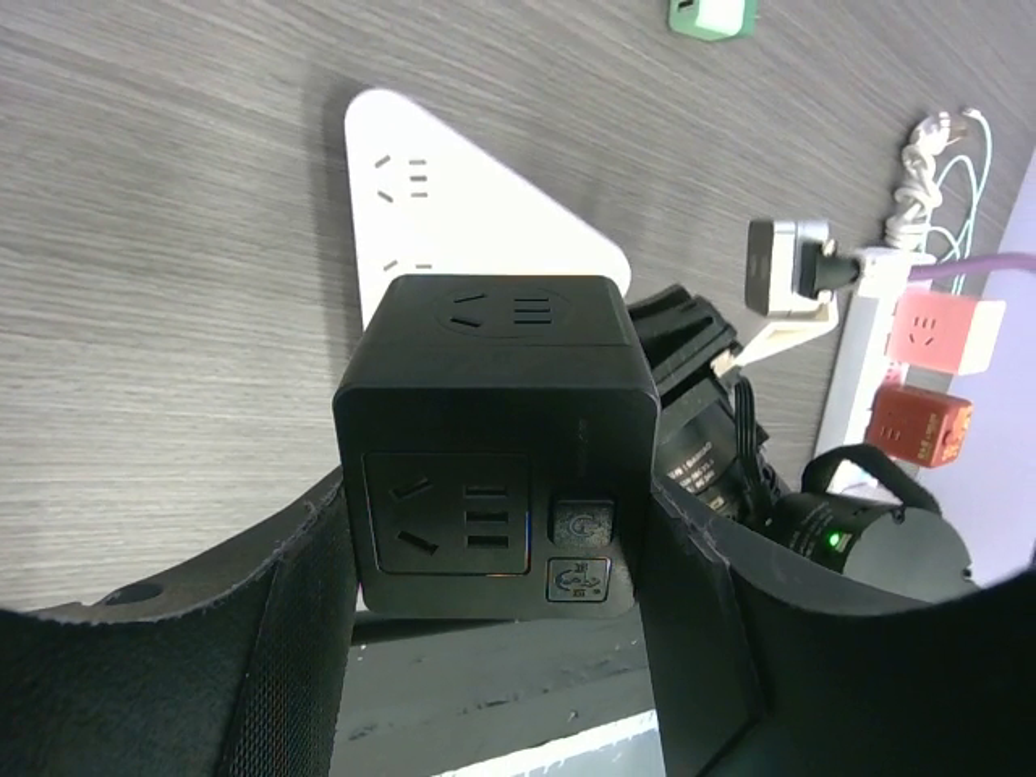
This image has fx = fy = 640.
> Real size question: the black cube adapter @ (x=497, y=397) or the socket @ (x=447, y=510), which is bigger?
The black cube adapter
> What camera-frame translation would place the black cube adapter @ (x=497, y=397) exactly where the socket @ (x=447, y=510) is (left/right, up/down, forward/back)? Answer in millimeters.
Left by 10 mm, down by 21 mm and forward by 11 mm
